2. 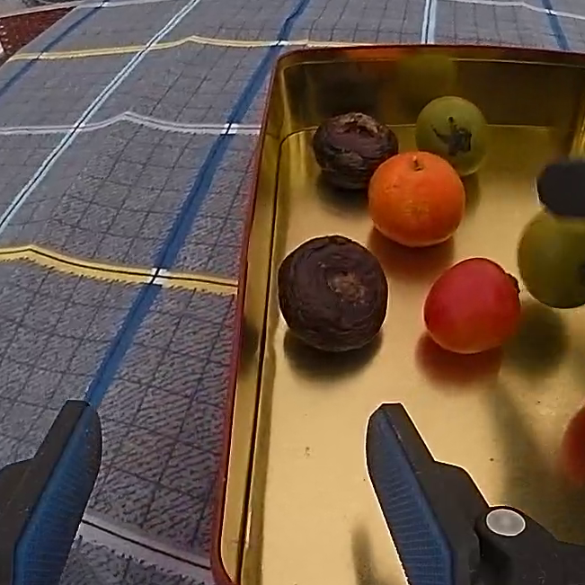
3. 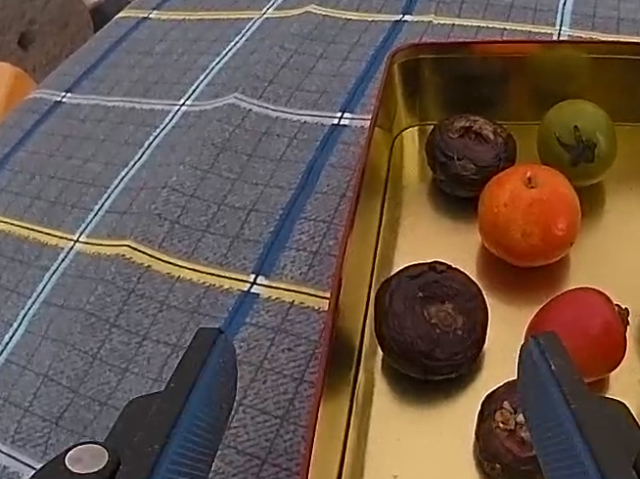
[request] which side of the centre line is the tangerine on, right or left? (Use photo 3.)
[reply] right
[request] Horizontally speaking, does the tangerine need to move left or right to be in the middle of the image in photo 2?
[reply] left
